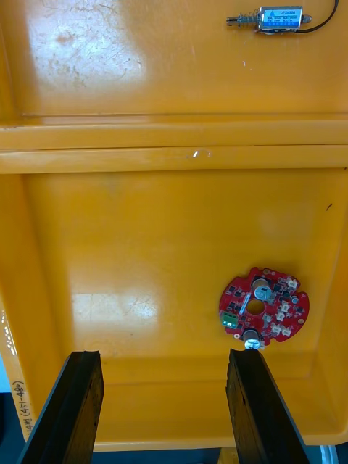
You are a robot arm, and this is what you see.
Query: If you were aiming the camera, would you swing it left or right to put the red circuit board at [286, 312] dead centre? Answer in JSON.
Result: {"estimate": "right"}
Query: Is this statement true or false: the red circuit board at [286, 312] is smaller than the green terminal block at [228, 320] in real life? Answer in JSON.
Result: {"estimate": "false"}
